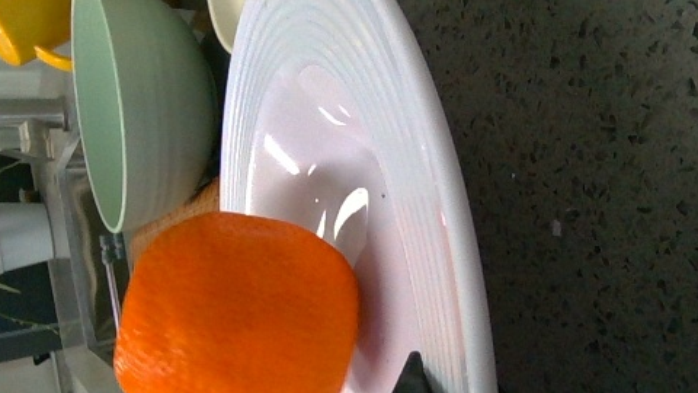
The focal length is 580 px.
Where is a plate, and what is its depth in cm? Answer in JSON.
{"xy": [339, 147], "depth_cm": 17.4}
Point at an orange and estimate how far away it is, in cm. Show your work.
Location: (239, 326)
Opposite edges: (123, 312), (350, 353)
Size in the image = sqrt((350 - 123)**2 + (353 - 312)**2) = 231 px
True size ~ 6.0 cm
Depth = focal length * true size / size in the image = 580 * 6.0 / 231 = 15.1 cm
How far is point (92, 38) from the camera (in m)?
0.34
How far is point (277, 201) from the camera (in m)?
0.21
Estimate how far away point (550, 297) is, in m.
0.14
